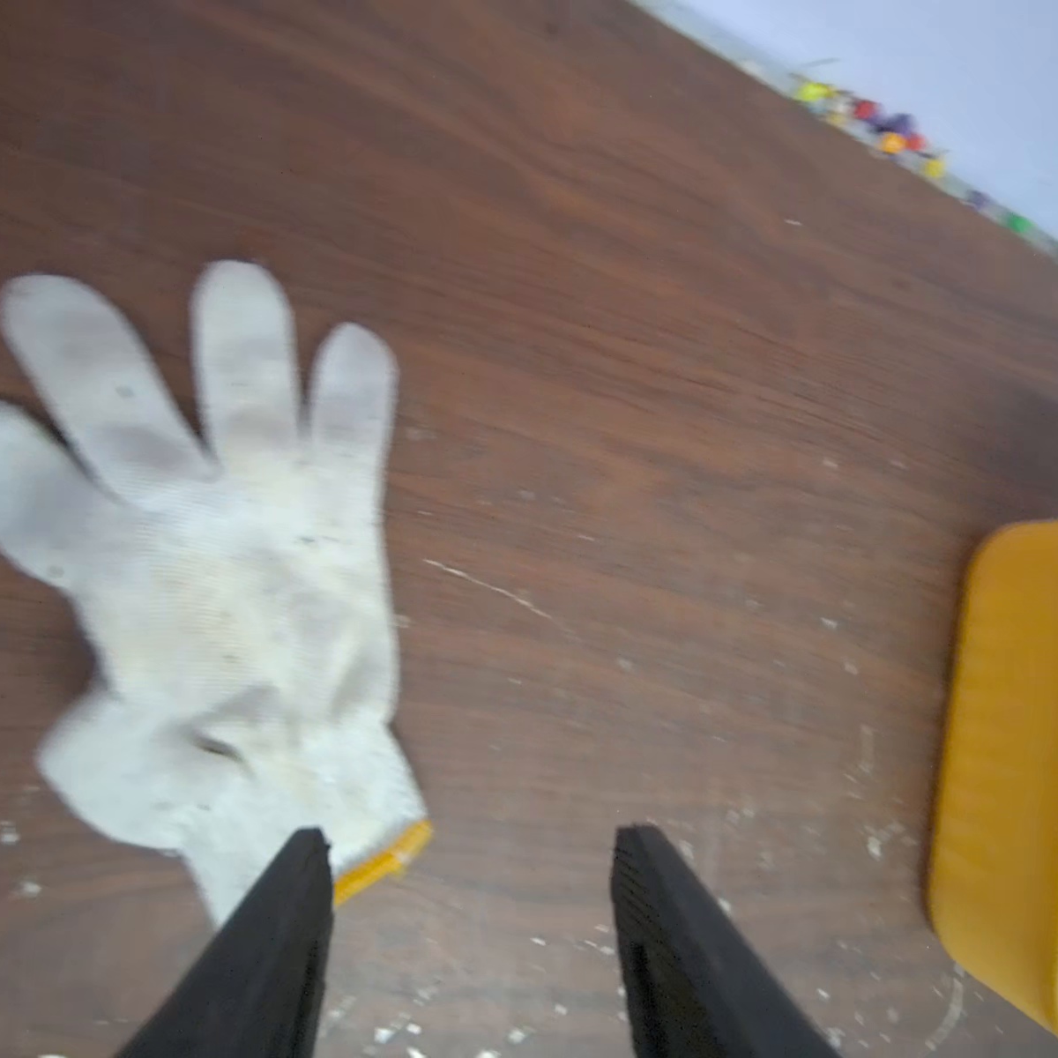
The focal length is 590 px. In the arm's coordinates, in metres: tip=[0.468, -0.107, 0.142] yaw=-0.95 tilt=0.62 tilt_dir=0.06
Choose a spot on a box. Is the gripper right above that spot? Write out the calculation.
Box: at (1016, 733)
Going straight down, the gripper lands at: (345, 696)
Gap right in the picture ≈ 0.314 m
Gap up in the picture ≈ -0.036 m
Picture right, in the arm's axes = (cos(yaw), sin(yaw)) = (cos(-0.95), sin(-0.95)) = (0.582, -0.813)
Picture up, in the arm's axes = (-sin(yaw), cos(yaw)) = (0.813, 0.582)
Move = gap right × picture right + gap up × picture up = 0.314 × (0.582, -0.813) + (-0.036) × (0.813, 0.582) = (0.153, -0.276) m
Goal = tip + move = (0.468, -0.107) + (0.153, -0.276) = (0.621, -0.383) m
Length of the move = √(0.153² + (-0.276)²) = 0.316 m
Lined up (within 0.02 m)? 0.316 ≥ 0.02, so no
